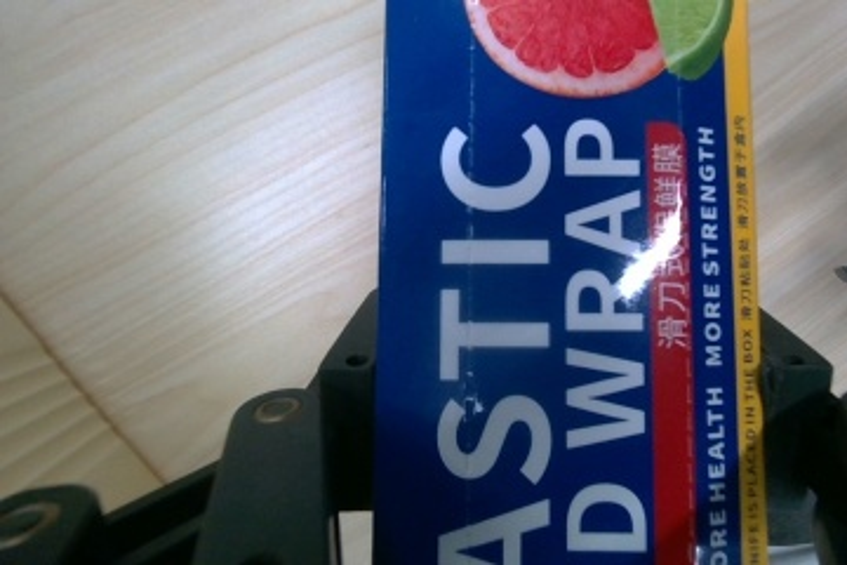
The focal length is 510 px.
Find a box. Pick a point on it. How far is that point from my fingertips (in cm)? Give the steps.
Where the fingertips would meet: pixel (545, 311), depth: about 11.2 cm
Box: pixel (570, 410), depth: about 7.0 cm
Forward = object depth - fingertip depth = 7.0 - 11.2 = -4.2 cm
Right of the fingertips: about 0.0 cm
Down from the fingertips: about 1.1 cm
Distance = sqrt(forward^2 + right^2 + down^2) = sqrt((-4.2)^2 + 0.0^2 + 1.1^2) = 4.3 cm
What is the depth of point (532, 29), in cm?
7.3
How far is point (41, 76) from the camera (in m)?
0.21
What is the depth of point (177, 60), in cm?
22.4
